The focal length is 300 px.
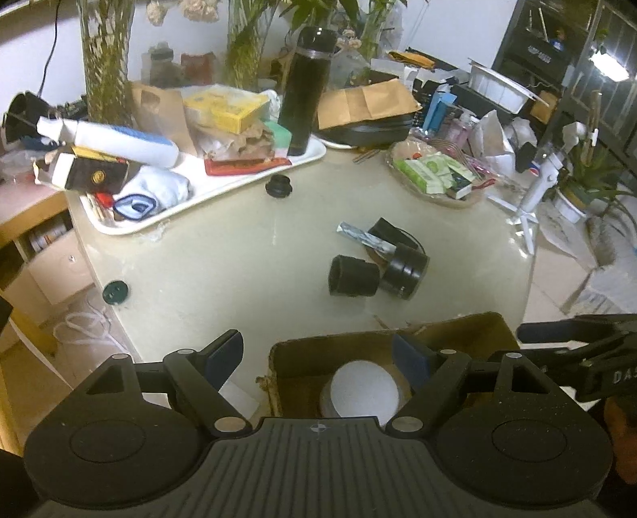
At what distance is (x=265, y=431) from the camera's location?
0.189 ft

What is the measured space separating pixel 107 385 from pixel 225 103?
0.428m

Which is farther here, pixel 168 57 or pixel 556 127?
pixel 556 127

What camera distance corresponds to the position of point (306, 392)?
0.241 m

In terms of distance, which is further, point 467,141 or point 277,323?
point 467,141

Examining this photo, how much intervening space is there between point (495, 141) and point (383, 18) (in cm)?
47.4

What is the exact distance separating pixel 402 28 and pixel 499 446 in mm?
1736

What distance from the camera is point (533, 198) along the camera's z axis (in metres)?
0.538

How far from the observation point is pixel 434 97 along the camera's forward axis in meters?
0.721

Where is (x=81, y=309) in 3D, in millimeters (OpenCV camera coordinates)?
(-665, 135, 637)

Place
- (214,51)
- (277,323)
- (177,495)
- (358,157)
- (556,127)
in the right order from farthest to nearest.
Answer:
(556,127) > (214,51) > (358,157) > (277,323) > (177,495)

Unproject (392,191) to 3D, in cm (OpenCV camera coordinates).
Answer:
(13.5, -12.4, 53.1)

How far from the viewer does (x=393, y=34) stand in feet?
3.801

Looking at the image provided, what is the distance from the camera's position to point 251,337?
0.276 meters

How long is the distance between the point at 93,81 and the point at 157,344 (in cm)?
38.6

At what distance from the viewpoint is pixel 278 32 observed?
0.728 m

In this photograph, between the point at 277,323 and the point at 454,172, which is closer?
the point at 277,323

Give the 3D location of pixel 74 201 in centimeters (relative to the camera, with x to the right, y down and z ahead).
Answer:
(-36.0, -8.8, 32.8)

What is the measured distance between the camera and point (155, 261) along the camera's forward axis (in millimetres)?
305

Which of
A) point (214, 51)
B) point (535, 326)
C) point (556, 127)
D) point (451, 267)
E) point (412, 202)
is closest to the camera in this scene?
point (535, 326)

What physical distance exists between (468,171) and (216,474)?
2.378ft

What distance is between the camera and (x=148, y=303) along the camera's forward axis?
269mm

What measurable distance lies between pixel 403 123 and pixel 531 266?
0.409m
